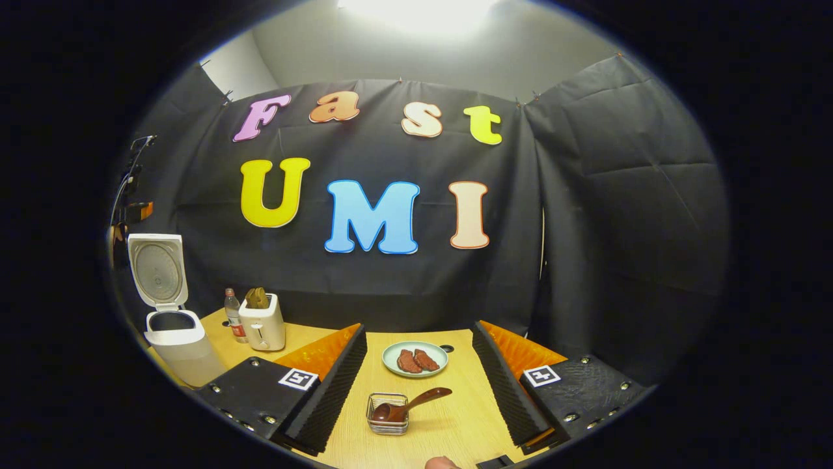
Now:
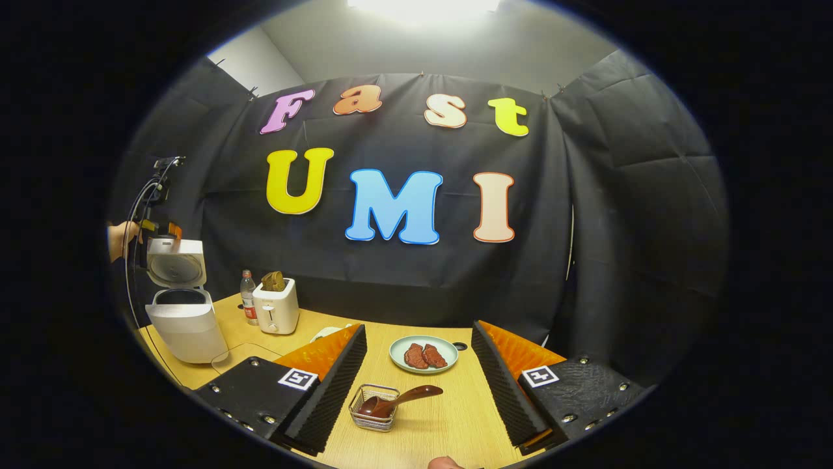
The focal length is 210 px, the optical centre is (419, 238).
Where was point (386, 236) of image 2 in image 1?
[366, 247]
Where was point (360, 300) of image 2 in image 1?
[343, 311]
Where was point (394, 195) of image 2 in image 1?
[372, 206]
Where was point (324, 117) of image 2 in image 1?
[300, 125]
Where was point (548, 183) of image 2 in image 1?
[520, 190]
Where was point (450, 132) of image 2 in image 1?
[426, 141]
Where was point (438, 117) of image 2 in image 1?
[415, 126]
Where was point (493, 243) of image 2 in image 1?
[469, 249]
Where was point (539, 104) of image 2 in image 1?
[512, 111]
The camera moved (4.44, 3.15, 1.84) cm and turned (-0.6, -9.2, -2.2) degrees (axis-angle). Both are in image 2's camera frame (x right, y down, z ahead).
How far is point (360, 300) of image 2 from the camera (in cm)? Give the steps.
Same point in image 1: (343, 311)
Lens distortion: too large to triangulate
Depth ≈ 72.8 cm
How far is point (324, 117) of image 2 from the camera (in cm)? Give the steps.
Same point in image 1: (300, 125)
Lens distortion: too large to triangulate
Depth ≈ 73.5 cm
